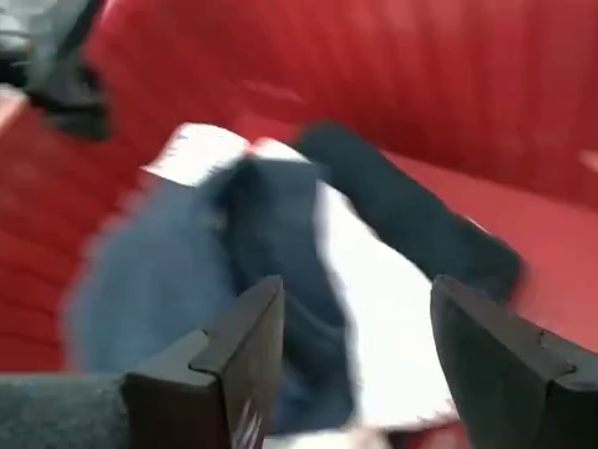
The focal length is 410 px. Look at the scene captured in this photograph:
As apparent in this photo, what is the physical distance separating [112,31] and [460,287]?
0.34 m

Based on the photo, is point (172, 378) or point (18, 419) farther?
point (172, 378)

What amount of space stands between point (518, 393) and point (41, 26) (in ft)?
1.04

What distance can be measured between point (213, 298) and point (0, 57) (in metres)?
0.20

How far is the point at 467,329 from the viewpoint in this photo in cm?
8.2

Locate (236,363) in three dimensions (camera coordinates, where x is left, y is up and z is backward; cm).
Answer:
(1.0, -2.2, -6.5)

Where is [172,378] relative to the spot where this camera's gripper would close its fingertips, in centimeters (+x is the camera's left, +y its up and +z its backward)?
(3.3, -0.3, 5.1)

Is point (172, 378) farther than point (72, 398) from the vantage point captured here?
Yes

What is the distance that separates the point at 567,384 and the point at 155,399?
5.5cm

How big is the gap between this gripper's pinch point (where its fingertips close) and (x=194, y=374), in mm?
58

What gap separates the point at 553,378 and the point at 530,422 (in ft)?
0.04

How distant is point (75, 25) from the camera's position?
242 mm

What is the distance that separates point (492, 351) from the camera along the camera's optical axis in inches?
2.79

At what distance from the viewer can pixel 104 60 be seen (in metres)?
0.32

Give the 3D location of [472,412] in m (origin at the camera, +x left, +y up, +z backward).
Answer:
(-0.034, -0.037, -0.077)

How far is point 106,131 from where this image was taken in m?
0.31

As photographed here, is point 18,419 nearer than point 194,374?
Yes

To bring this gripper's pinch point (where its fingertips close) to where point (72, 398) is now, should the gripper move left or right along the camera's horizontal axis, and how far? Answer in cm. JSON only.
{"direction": "left", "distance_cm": 3.5}

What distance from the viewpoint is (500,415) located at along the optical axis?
68 millimetres

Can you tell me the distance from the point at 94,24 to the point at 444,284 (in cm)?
25.4

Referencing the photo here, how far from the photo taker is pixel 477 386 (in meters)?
0.08

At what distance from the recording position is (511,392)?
0.07m

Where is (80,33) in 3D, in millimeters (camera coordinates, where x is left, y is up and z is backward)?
(130, 114, -245)

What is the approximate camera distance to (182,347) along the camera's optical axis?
68 mm
